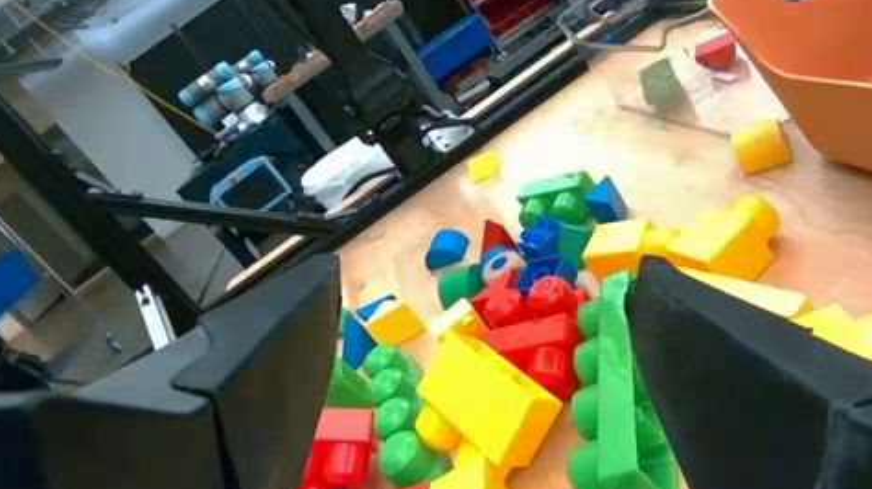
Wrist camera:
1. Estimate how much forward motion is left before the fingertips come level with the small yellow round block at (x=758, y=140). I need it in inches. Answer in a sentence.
For the fingertips to be even with the small yellow round block at (x=758, y=140), the arm must advance 10.8 inches.
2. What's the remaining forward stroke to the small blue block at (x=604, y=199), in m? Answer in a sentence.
The axial distance from the jaws to the small blue block at (x=604, y=199) is 0.296 metres.
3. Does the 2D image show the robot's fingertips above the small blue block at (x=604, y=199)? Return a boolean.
False.
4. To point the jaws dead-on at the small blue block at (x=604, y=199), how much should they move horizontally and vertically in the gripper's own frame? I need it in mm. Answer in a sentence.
It's 110 millimetres right and 111 millimetres down in the gripper's frame.
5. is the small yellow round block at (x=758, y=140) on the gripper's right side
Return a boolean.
True
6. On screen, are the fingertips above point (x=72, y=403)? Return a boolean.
True.
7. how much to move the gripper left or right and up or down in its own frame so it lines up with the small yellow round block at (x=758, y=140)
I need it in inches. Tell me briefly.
The gripper should go 7.9 inches right and 2.3 inches down.
